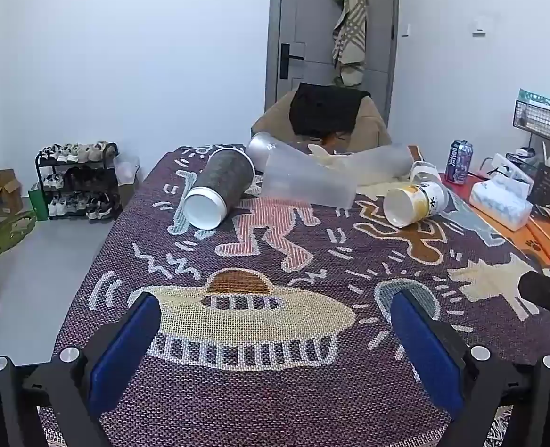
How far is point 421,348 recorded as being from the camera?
8.4 cm

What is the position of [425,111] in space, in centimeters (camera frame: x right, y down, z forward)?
(90.8, -66.7, 148.0)

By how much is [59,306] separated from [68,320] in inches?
51.35

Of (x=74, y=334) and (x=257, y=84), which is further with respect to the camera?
(x=257, y=84)

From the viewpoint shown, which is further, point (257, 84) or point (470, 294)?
point (257, 84)

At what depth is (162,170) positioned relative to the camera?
22.52 inches

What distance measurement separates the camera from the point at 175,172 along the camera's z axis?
0.575 metres

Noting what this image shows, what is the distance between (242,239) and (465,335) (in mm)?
315

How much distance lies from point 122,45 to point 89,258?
1.380 meters

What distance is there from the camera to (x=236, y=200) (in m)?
0.459

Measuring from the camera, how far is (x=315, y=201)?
0.500 metres

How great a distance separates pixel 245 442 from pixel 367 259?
0.919 ft

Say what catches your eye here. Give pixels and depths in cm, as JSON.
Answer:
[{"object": "blanket", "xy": [275, 406], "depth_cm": 19.9}]

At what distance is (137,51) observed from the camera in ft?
4.884

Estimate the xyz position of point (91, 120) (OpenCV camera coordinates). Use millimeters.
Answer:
(-1296, -711, 1656)

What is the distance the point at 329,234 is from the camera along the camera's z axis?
1.407 feet

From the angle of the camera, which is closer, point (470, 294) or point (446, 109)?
point (470, 294)

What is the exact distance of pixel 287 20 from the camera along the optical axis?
152.9cm
